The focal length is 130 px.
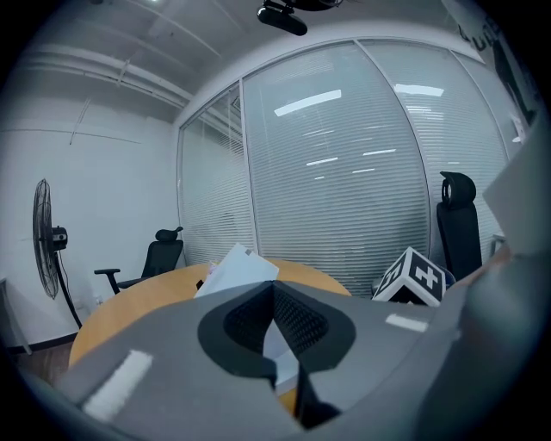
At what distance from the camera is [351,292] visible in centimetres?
64.8

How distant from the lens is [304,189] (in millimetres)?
759

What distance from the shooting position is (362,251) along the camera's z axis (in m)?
0.626

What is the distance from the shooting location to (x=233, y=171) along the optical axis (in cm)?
97.8

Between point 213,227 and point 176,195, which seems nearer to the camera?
point 213,227

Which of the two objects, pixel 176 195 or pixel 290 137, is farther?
pixel 176 195

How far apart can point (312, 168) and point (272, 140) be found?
35.3 cm

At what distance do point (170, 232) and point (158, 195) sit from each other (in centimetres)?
54.3

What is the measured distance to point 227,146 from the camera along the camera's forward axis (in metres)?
0.999

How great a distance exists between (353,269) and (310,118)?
3.168ft

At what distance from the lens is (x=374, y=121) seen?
1.755 feet

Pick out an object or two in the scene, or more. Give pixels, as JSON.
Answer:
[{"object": "cover", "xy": [238, 269]}]

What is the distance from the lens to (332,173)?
2.231 feet

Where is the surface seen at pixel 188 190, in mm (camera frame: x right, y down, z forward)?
(-940, -301, 1292)

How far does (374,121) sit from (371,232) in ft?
2.137

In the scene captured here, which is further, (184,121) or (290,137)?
(184,121)

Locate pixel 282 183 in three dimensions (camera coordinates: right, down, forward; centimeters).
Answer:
(6.8, -21.7, 81.5)

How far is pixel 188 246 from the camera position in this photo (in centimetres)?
135.0
